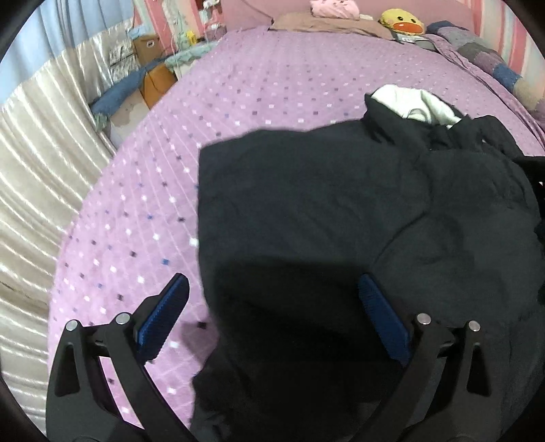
Q: what's the gap in depth from the point at 125,214 to the purple dotted bed located at 273,85
Report lengths in millimetres.
A: 128 millimeters.
Q: I need to know which is nearer the camera, the point at 156,183 or the point at 309,231.
A: The point at 309,231.
Q: In this picture, how far from the camera is the point at 261,37? Report lengths in millimetres.
A: 708 millimeters.
Q: For this photo, is the point at 286,326 or the point at 120,171 closer to the camera?
A: The point at 286,326.
Q: the depth at the point at 341,228? Report lengths in millimetres.
A: 127 millimeters.
Q: Distance from the purple dotted bed located at 273,85 to the point at 341,228? Report lengths in millimetres.
A: 381 millimeters.
